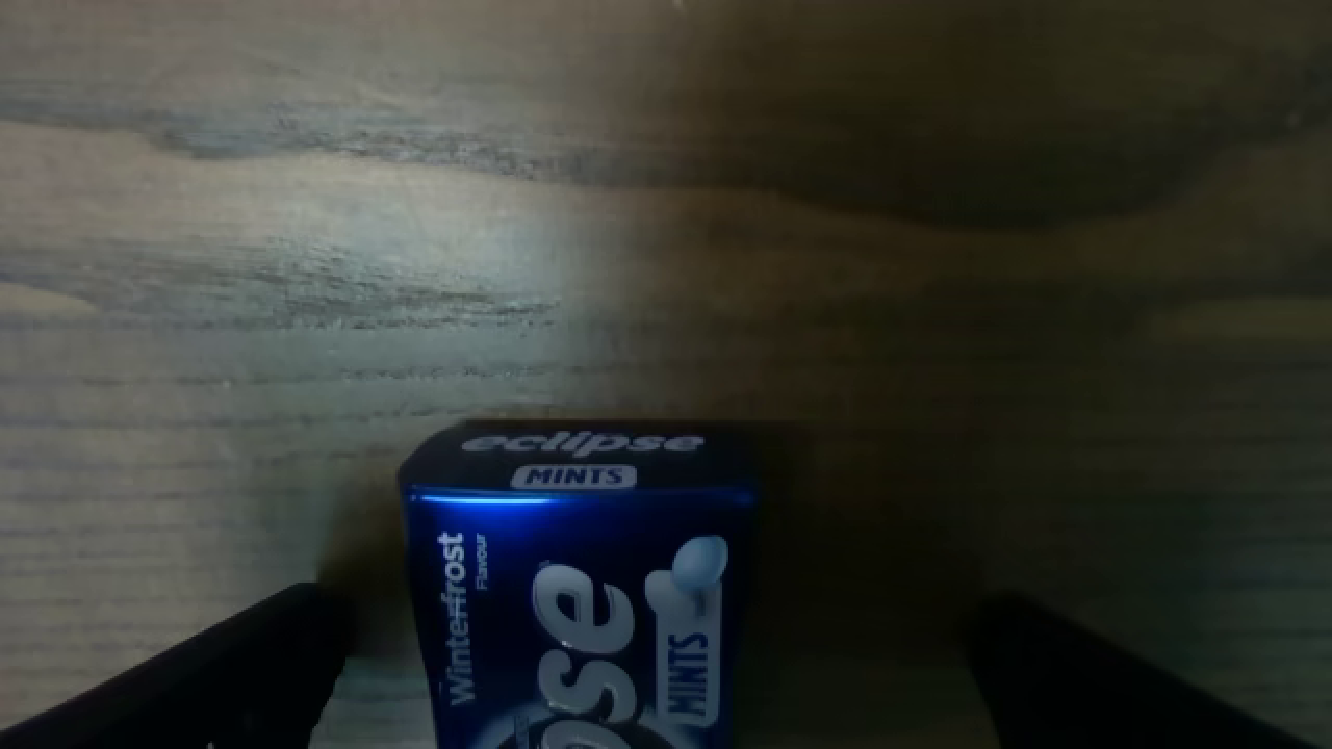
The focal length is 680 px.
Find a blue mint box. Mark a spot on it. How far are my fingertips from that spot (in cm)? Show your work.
Where the fingertips would meet: at (664, 590), depth ≈ 9.9 cm
Blue mint box: at (585, 593), depth ≈ 7.5 cm
Forward = object depth - fingertip depth = 7.5 - 9.9 = -2.4 cm
Right of the fingertips ≈ -0.9 cm
Down from the fingertips ≈ -0.7 cm
Distance = √(forward² + right² + down²) = √((-2.4)² + (-0.9)² + (-0.7)²) = 2.7 cm
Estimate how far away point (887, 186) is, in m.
0.089
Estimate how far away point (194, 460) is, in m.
0.094
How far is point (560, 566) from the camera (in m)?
0.074
